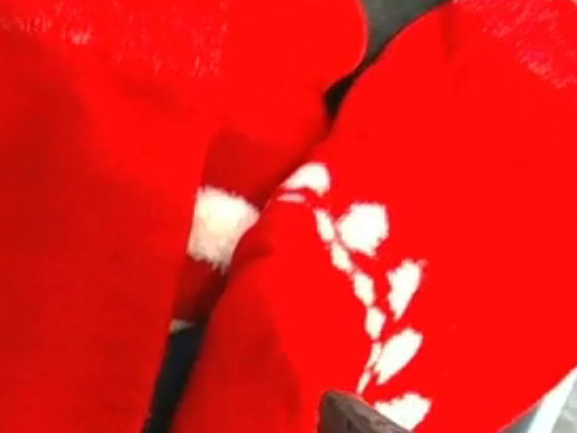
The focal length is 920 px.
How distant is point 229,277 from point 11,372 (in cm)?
4.4

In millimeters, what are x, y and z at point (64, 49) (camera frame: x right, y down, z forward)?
(-38, -28, 153)

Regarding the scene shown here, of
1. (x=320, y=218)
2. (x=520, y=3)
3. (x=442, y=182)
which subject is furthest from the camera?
(x=520, y=3)

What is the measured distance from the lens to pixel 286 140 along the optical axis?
188 millimetres

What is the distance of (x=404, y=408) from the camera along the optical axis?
0.636 ft

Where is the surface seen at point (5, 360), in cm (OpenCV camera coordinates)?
(-4.9, 2.5, 15.1)

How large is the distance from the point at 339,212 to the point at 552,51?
2.92 inches

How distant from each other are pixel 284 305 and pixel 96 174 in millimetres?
42

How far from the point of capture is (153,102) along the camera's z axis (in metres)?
0.160

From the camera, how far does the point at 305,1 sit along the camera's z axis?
7.51 inches

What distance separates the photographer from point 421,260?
0.191 m

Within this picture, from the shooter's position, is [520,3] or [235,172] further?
[520,3]

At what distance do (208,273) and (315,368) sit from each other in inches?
1.05

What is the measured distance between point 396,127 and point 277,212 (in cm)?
4.4

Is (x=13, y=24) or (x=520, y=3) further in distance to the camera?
(x=520, y=3)

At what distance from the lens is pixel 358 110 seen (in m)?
0.204

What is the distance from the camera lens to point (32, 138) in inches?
5.92

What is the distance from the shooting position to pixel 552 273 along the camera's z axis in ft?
0.682

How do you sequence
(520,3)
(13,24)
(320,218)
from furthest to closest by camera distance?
(520,3) → (320,218) → (13,24)

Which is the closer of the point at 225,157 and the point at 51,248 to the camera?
the point at 51,248

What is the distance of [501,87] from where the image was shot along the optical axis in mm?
220

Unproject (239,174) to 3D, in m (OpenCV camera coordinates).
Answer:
(-0.010, -0.008, 0.181)

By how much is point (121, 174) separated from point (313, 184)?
4.1 cm
